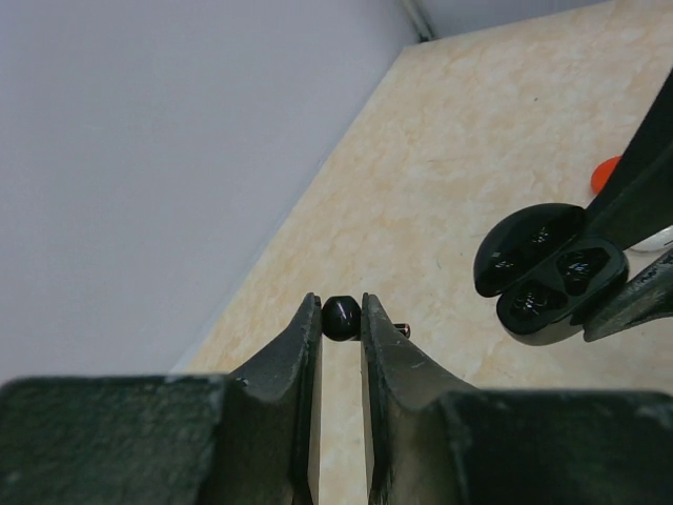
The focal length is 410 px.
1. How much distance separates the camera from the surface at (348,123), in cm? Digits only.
77.1
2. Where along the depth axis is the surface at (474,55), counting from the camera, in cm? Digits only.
64.6
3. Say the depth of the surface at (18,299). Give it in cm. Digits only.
52.2
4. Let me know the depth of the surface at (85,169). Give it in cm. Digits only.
53.2
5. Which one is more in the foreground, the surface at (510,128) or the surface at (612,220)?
surface at (612,220)
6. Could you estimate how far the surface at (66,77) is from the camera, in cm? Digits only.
49.6
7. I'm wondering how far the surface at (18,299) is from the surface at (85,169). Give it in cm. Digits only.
18.7
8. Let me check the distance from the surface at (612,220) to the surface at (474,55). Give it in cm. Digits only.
59.0
